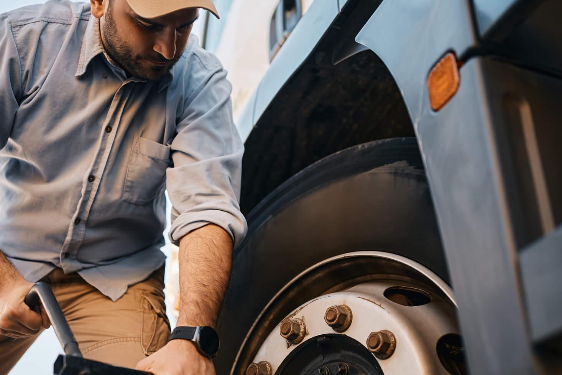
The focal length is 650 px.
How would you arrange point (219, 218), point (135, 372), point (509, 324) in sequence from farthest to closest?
1. point (219, 218)
2. point (135, 372)
3. point (509, 324)

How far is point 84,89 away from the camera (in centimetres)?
159

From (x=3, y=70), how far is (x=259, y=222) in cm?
69

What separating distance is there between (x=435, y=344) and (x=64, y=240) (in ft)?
3.16

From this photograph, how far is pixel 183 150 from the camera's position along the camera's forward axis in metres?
1.60

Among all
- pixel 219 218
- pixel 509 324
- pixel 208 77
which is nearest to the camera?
pixel 509 324

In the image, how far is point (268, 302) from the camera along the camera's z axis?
1401mm

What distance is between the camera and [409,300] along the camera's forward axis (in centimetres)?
121

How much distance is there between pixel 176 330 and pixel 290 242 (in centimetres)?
31

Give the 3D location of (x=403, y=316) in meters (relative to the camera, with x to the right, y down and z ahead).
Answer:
(0.20, 0.21, 1.08)

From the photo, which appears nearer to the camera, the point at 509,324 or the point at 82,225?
the point at 509,324

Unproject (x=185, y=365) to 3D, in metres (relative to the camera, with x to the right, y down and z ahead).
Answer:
(-0.17, 0.32, 1.16)

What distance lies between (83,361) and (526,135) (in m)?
0.69

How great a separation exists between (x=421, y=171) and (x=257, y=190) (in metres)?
0.71

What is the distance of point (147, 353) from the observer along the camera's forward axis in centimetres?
148

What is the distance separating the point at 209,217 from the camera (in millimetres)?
1429

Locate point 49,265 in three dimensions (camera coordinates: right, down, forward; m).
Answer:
(-0.57, 0.19, 1.58)

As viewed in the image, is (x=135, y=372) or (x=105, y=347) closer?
(x=135, y=372)

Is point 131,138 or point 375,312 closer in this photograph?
point 375,312

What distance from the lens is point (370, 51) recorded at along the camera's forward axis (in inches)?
53.1

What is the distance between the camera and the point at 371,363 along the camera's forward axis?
112cm

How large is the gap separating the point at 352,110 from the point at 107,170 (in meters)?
0.61

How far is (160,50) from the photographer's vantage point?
5.00 ft
